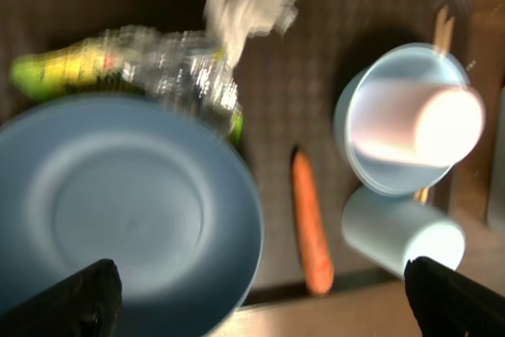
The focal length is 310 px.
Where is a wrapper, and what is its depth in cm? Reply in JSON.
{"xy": [143, 68], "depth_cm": 20.7}
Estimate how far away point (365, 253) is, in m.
0.33
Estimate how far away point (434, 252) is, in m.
0.24
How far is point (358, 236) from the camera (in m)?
0.29
